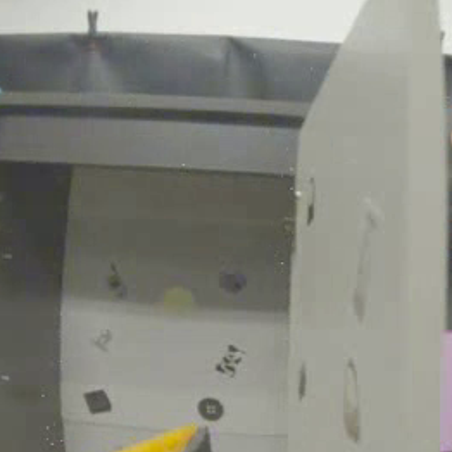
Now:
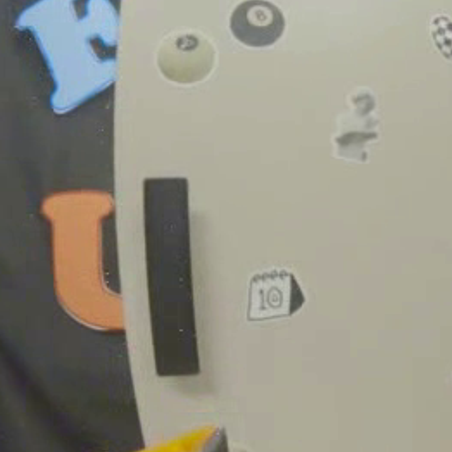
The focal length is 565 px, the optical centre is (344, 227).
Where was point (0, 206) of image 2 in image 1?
out of view
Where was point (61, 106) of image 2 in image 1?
out of view
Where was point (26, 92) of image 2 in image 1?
out of view
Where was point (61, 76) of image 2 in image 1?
out of view
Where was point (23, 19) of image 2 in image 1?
out of view
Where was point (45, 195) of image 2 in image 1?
out of view
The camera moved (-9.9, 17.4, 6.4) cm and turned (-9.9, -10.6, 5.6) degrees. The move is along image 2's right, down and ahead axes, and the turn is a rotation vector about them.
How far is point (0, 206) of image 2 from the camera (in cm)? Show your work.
Same point in image 1: out of view, so can't triangulate
Depth ≈ 103.4 cm
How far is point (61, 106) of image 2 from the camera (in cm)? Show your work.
Same point in image 1: out of view, so can't triangulate
Depth ≈ 103.2 cm
